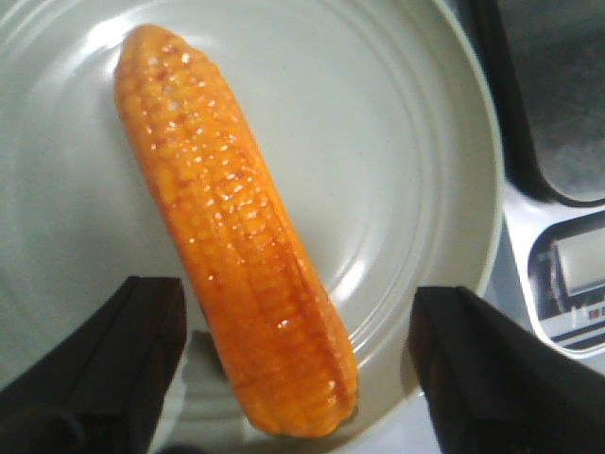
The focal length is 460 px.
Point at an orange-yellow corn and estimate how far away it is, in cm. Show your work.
Location: (232, 228)
Endpoints: (140, 26), (323, 435)
Size in the image = √((323 - 140)² + (435 - 26)²) = 448 px
Physical size ≈ 13.4 cm
Distance = focal length · physical size / size in the image = 460 · 13.4 / 448 = 13.8 cm
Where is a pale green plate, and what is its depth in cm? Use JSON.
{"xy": [397, 142], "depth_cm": 18.2}
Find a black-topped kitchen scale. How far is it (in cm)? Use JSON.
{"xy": [558, 152], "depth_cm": 16.2}
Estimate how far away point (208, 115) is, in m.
0.135
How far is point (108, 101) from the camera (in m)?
0.164
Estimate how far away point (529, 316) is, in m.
0.172
